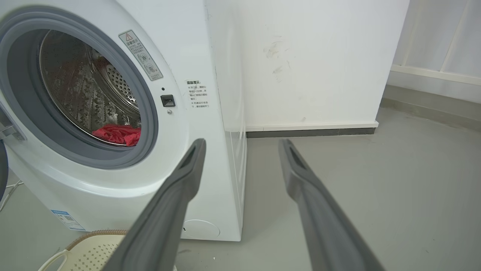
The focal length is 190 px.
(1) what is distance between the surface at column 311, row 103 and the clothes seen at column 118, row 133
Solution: Around 0.845 meters.
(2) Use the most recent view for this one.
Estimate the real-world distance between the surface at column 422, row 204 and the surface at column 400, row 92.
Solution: Around 0.965 meters.
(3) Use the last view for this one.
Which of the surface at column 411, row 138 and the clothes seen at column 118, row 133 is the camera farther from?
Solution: The surface at column 411, row 138.
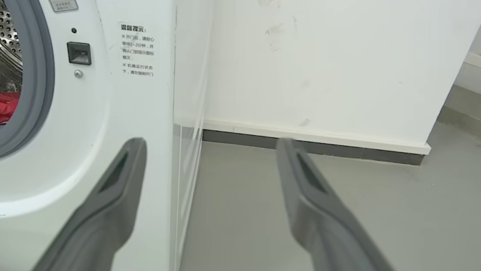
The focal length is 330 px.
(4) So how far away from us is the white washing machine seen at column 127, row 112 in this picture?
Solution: Around 0.335 meters.
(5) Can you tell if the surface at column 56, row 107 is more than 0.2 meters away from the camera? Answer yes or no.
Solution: Yes.
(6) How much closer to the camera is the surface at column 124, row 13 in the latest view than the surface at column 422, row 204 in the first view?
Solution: 0.350 meters.
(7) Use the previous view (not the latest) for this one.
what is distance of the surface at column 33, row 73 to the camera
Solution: Around 0.411 meters.
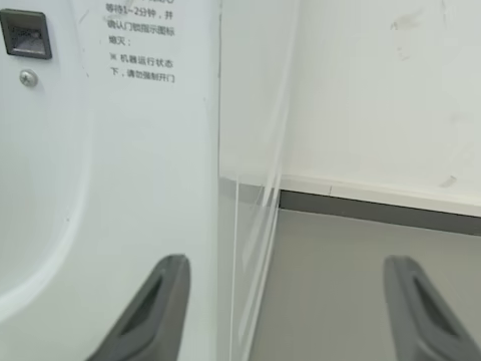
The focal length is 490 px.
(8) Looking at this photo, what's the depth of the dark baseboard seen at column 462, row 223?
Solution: Around 0.927 meters.
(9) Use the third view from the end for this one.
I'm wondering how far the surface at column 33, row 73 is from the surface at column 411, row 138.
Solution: Around 1.506 meters.
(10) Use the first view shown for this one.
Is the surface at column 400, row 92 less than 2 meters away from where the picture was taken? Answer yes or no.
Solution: Yes.
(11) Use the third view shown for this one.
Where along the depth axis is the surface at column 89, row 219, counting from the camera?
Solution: Around 0.292 meters.
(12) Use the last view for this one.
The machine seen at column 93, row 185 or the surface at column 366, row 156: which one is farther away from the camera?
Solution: The surface at column 366, row 156.
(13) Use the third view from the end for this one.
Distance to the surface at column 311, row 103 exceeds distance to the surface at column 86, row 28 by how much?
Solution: Around 0.659 meters.
